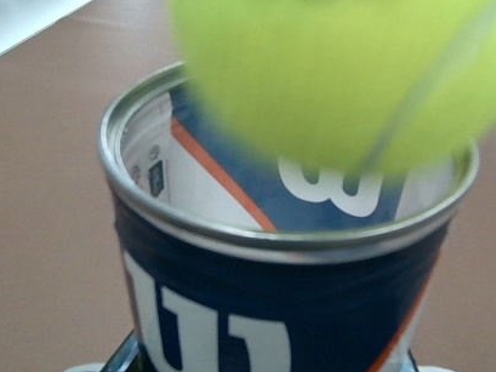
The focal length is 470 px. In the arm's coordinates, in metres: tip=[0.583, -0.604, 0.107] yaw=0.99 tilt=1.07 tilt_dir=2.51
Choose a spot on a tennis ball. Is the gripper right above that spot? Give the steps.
Tennis ball: at (374, 53)
Going straight down, the gripper lands: below the image
Offset right in the image ~ 0.014 m
Offset up in the image ~ -0.025 m (measured in the arm's xy plane; from this camera angle, the point appears above the landing spot)
Image right, in the arm's axes = (cos(yaw), sin(yaw)) = (cos(0.99), sin(0.99)) = (0.549, 0.836)
Image up, in the arm's axes = (-sin(yaw), cos(yaw)) = (-0.836, 0.549)
Move = offset right * image right + offset up * image up = 0.014 * (0.549, 0.836) + (-0.025) * (-0.836, 0.549) = (0.029, -0.002) m
Target = tip + move = (0.583, -0.604) + (0.029, -0.002) = (0.612, -0.606) m
Length of the move = sqrt(0.029**2 + (-0.002)**2) = 0.029 m
Lined up (within 0.02 m)? 0.029 >= 0.02, so no
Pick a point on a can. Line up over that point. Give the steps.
Can: at (277, 275)
Going straight down, the gripper lands: below the image
Offset right in the image ~ 0.000 m
Offset up in the image ~ -0.047 m (measured in the arm's xy plane; from this camera angle, the point appears above the landing spot)
Image right, in the arm's axes = (cos(yaw), sin(yaw)) = (cos(0.99), sin(0.99)) = (0.549, 0.836)
Image up, in the arm's axes = (-sin(yaw), cos(yaw)) = (-0.836, 0.549)
Move = offset right * image right + offset up * image up = 0.000 * (0.549, 0.836) + (-0.047) * (-0.836, 0.549) = (0.039, -0.026) m
Target = tip + move = (0.583, -0.604) + (0.039, -0.026) = (0.622, -0.630) m
Length of the move = sqrt(0.039**2 + (-0.026)**2) = 0.047 m
Lined up before the move (within 0.02 m)? 0.047 >= 0.02, so no
